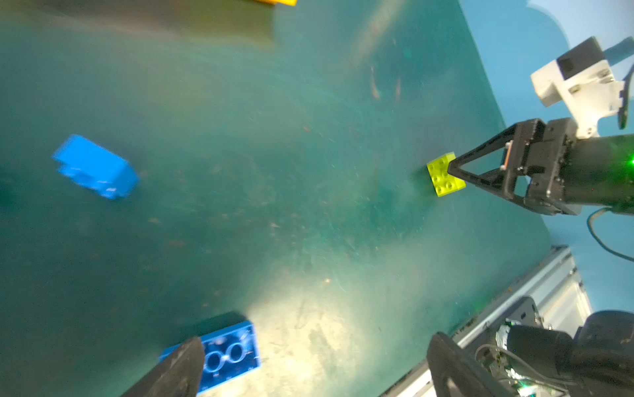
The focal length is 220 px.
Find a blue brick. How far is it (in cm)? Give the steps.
Pixel: (95, 168)
Endpoints: (84, 187), (105, 149)
Size in pixels = sqrt((105 - 84)**2 + (187 - 149)**2) = 43 px
True size ~ 3.0 cm
Distance from the camera = focal length * true size / size in pixels = 220 * 3.0 / 43 = 15.3 cm
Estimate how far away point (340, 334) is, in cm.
22.6
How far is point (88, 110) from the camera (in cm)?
17.7
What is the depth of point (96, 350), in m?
0.152
